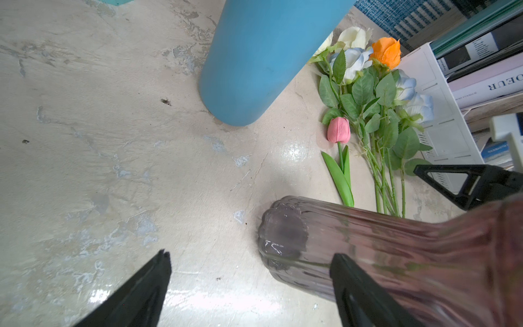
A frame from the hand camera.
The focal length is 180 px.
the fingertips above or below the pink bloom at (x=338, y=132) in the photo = Below.
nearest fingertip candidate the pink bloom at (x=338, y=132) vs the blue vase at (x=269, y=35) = The blue vase.
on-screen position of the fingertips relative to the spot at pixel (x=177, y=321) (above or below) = Above.
